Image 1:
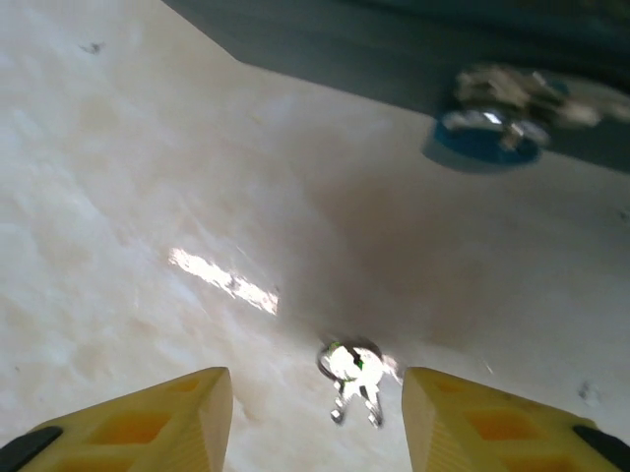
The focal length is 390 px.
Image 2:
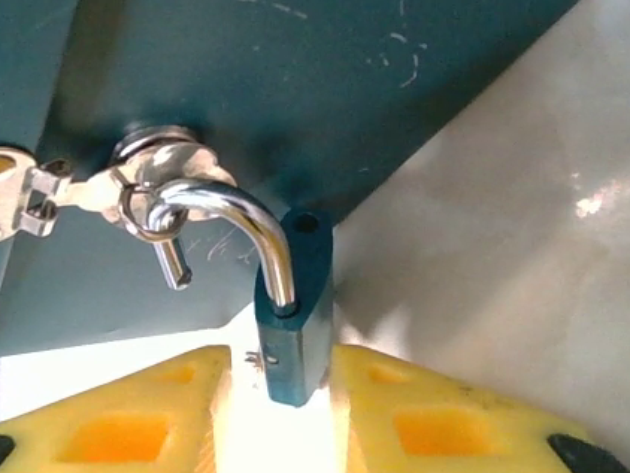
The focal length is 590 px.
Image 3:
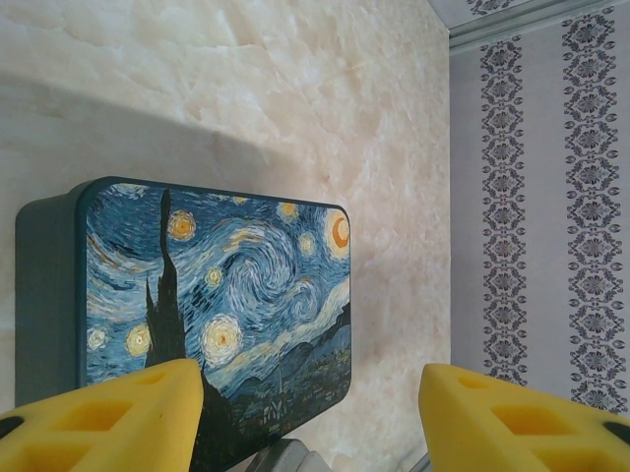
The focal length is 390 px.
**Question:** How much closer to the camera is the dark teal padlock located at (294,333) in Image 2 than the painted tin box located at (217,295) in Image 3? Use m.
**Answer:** 0.090m

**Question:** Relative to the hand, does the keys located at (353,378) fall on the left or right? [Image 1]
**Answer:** right

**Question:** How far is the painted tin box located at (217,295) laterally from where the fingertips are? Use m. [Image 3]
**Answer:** left 0.043m

